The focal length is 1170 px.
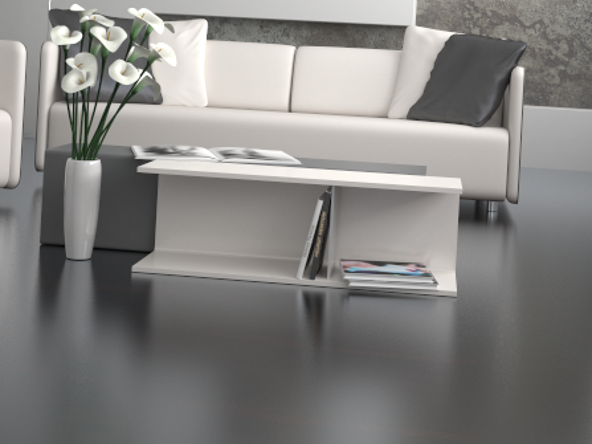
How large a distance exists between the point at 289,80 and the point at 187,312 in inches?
116

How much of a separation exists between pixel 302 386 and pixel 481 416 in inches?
14.8

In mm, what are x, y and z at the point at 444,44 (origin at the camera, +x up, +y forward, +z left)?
(874, 5707, -735)

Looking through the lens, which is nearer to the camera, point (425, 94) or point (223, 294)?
point (223, 294)

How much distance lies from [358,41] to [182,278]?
4641mm

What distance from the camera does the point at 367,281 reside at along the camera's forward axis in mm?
3457

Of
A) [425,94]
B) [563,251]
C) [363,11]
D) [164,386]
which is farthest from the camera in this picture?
[363,11]

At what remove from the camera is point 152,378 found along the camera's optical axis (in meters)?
2.50

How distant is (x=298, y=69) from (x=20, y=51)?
161cm

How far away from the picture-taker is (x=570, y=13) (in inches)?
300

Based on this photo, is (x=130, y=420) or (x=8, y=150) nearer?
(x=130, y=420)

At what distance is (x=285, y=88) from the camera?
5.85 m

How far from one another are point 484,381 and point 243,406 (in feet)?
1.89

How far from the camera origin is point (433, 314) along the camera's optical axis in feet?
10.6

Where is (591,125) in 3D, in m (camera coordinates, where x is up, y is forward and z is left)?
(0.62, 7.43, -1.89)

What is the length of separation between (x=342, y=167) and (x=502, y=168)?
1588 mm

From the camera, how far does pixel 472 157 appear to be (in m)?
5.21

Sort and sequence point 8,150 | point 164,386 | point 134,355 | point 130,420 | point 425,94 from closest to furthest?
point 130,420 < point 164,386 < point 134,355 < point 8,150 < point 425,94

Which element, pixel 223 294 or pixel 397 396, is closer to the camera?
pixel 397 396

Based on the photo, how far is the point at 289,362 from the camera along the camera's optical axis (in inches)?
105

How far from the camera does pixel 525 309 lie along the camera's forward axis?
132 inches

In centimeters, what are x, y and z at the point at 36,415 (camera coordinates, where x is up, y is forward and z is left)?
(-35, 223, 48)

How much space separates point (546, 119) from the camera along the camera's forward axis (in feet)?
24.5
